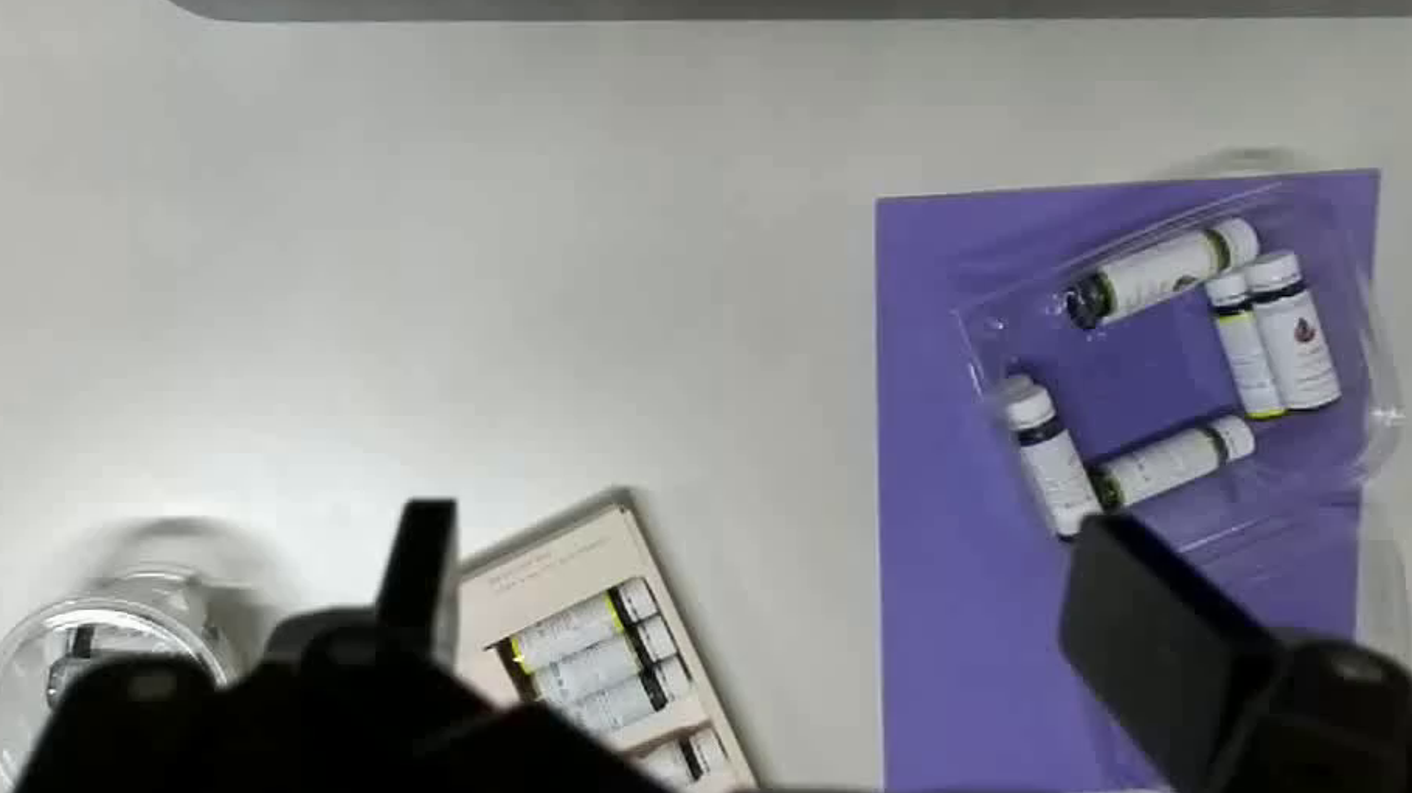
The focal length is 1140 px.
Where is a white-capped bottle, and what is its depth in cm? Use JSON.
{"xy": [1235, 325], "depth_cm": 56.7}
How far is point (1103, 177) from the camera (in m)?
0.578
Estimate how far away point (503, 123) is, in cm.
56.1
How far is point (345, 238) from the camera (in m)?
0.566
